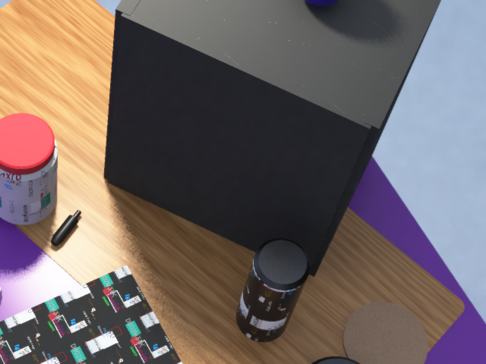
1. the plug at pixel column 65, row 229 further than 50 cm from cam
Yes.
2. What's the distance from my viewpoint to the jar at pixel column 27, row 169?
113.8 cm.
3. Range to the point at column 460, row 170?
229.7 cm.
